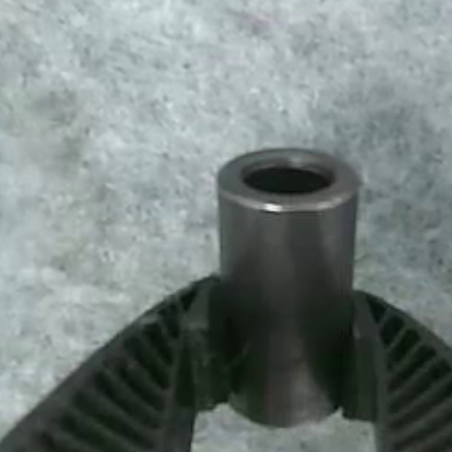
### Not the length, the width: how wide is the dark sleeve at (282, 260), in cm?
1.8

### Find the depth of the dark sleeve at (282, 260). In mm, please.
112

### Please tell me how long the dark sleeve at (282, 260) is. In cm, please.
4.1

